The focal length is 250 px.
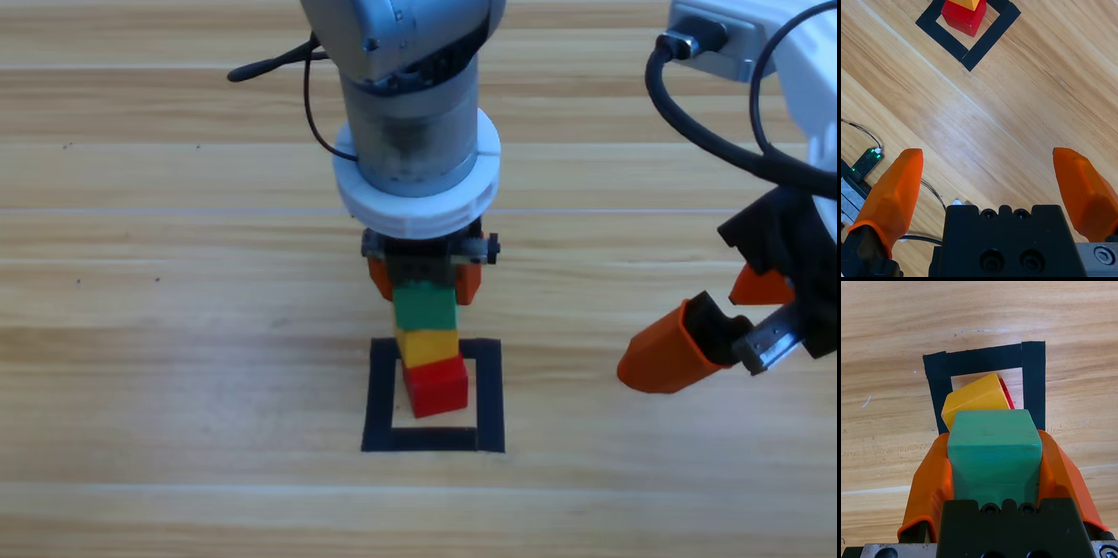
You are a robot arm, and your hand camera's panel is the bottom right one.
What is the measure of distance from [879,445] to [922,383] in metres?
0.078

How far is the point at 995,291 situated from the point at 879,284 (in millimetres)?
88

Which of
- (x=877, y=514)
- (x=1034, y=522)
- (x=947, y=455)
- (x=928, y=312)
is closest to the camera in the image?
(x=1034, y=522)

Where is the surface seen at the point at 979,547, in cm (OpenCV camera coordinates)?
(0.0, 3.4, 6.6)

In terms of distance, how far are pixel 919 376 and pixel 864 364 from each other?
0.048 metres

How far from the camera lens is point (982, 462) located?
4.40 inches

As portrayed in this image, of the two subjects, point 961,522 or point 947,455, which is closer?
point 961,522

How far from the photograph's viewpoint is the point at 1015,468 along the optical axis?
0.113 meters

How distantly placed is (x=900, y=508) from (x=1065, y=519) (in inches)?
9.58

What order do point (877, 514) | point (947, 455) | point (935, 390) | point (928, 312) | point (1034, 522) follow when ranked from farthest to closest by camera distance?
point (877, 514) > point (935, 390) > point (928, 312) > point (947, 455) > point (1034, 522)

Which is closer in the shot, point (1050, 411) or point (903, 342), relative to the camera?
point (903, 342)

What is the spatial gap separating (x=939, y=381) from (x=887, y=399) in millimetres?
51

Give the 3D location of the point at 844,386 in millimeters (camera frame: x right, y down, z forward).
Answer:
(-120, -29, 222)

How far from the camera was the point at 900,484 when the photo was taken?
265 millimetres

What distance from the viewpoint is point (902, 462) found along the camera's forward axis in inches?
10.00

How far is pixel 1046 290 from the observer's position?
7.76 inches

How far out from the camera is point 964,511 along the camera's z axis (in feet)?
0.251

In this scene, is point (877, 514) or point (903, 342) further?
point (877, 514)

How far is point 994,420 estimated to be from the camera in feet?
0.418

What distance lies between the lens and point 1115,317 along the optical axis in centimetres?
20.6

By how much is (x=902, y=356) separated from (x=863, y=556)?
0.171m

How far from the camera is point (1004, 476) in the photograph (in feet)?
0.377

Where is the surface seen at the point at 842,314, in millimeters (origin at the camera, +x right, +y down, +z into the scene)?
(-108, -83, 200)
